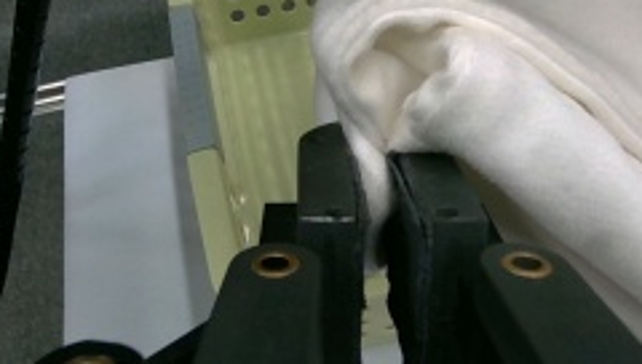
[request] Of point (151, 121) and point (41, 124), which is a longer way from the camera?
[reply] Point (41, 124).
[request] Depth-wise, point (49, 46) or point (260, 14): which comes first?
[reply] Point (260, 14).
[request] Which lies at the greater depth: point (426, 228) or point (193, 148)?
[reply] Point (193, 148).
